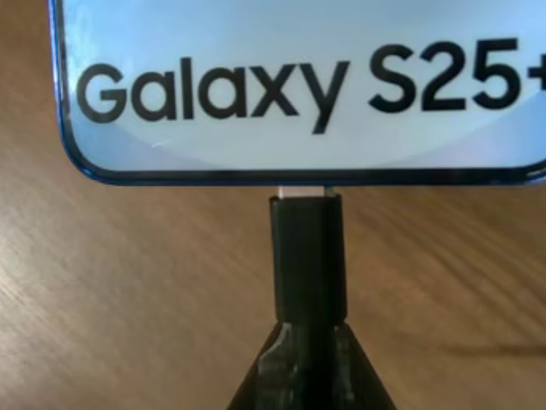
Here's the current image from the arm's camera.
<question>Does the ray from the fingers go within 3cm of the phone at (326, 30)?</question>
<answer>nope</answer>
